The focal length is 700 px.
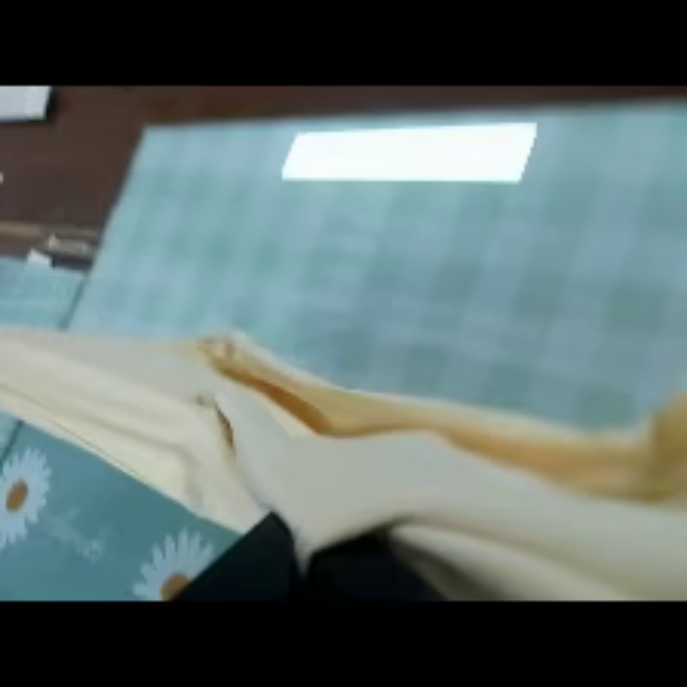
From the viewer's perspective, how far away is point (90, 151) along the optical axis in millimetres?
999

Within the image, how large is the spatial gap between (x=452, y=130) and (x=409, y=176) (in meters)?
0.05

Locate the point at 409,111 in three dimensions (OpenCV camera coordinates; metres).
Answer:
(0.105, -0.259, 0.670)

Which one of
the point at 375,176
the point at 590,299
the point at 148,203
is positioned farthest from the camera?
the point at 148,203

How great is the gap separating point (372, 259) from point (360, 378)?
4.53 inches

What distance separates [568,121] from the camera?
0.56 m

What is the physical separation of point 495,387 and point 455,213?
0.530ft

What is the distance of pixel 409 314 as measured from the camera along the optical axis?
24.07 inches

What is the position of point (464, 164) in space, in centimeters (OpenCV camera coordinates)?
(14.6, -19.3, 61.8)

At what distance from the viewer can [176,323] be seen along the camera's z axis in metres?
0.79

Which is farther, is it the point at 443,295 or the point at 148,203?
the point at 148,203

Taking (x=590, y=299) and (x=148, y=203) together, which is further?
(x=148, y=203)

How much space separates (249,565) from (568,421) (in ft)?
1.37

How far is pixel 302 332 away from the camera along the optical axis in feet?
2.22

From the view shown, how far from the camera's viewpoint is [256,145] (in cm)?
78.5

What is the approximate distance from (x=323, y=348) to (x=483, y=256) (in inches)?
6.54

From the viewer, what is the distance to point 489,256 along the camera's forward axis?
1.896 ft

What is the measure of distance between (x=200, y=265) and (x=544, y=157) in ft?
1.25

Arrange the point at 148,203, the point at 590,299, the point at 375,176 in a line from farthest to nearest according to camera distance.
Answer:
the point at 148,203
the point at 375,176
the point at 590,299

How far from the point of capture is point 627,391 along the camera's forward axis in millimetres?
493

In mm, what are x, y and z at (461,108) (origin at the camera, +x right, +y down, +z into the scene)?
(147, -249, 638)

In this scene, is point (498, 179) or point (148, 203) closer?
point (498, 179)

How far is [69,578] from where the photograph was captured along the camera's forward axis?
2.493 feet
